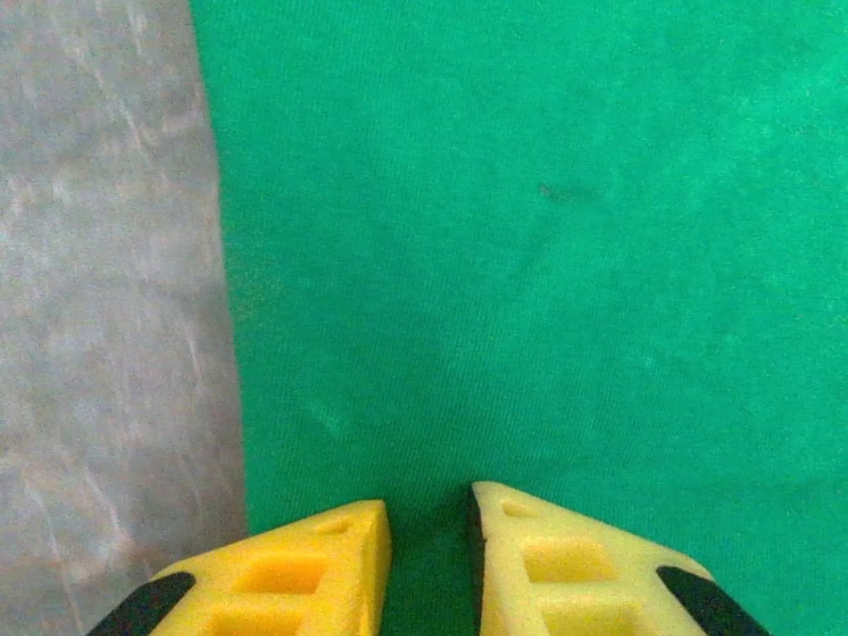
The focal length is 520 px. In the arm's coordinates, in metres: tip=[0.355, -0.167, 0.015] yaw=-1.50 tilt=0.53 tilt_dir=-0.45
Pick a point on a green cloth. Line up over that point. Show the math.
Green cloth: at (537, 239)
Going straight down, the gripper lands at: (424, 512)
Error right in the picture ≈ 0.021 m
Error up in the picture ≈ 0.049 m
Picture right, in the arm's axes = (cos(yaw), sin(yaw)) = (cos(-1.50), sin(-1.50)) = (0.071, -0.997)
Picture up, in the arm's axes = (-sin(yaw), cos(yaw)) = (0.997, 0.071)
Move = error right * picture right + error up * picture up = 0.021 * (0.071, -0.997) + 0.049 * (0.997, 0.071) = (0.050, -0.017) m
Goal = tip + move = (0.355, -0.167) + (0.050, -0.017) = (0.405, -0.184) m
Distance to move = sqrt(0.050^2 + (-0.017)^2) = 0.053 m
Lined up to begin with (within 0.02 m)? 0.053 >= 0.02, so no
